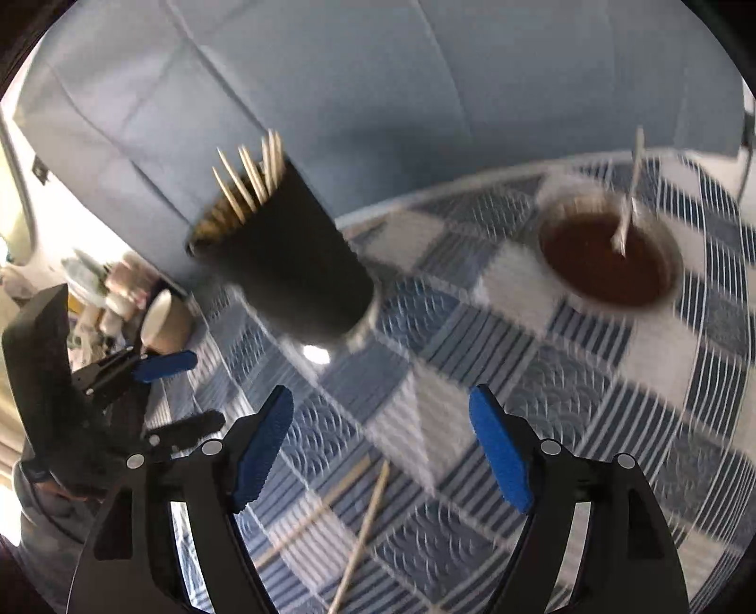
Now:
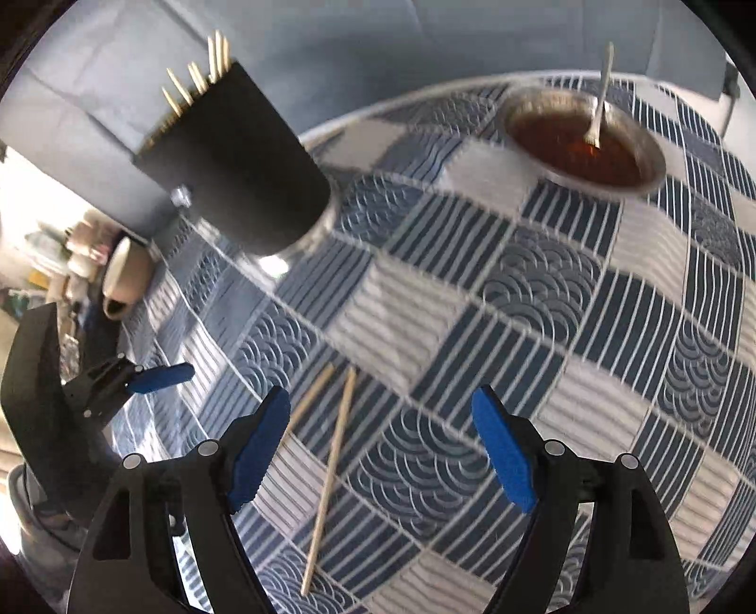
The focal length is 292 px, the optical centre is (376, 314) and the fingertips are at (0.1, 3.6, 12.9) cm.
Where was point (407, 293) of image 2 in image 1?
[439, 400]
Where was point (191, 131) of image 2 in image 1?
[250, 235]
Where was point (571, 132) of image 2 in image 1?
[600, 241]
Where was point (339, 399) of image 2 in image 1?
[372, 485]
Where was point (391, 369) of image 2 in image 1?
[420, 464]
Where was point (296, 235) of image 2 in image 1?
[340, 330]
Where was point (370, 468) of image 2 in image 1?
[394, 542]
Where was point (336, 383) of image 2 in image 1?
[371, 472]
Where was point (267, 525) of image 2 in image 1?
[295, 579]
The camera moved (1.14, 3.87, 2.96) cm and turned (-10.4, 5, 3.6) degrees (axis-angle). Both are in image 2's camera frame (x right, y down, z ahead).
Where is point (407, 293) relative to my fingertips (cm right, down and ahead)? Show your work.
In image 1: (439, 400)
Lens distortion: too large to triangulate
Estimated depth ≈ 19.8 cm
Right of the camera = (x - centre x) · depth / focal length = (407 - 376) · 19.8 / 292 = 2.1 cm
Down from the camera = (y - centre y) · depth / focal length = (293 - 314) · 19.8 / 292 = -1.4 cm
From the fingertips = (right, down, depth) - fingertips = (2.1, -1.4, 19.8) - (0.1, 3.6, 12.9) = (2.0, -5.0, 6.9) cm
If I closed now, would that point be between the fingertips? no
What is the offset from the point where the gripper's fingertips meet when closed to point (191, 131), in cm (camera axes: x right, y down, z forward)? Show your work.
In image 1: (250, 235)
Lens distortion: too large to triangulate
Estimated depth ≈ 12.0 cm
Right of the camera ≈ -10.9 cm
Down from the camera ≈ -10.8 cm
From the fingertips = (right, down, depth) - fingertips = (-10.9, -10.8, 12.0) - (0.1, 3.6, 12.9) = (-11.0, -14.4, -0.9) cm
If I closed now, would that point be between the fingertips? no
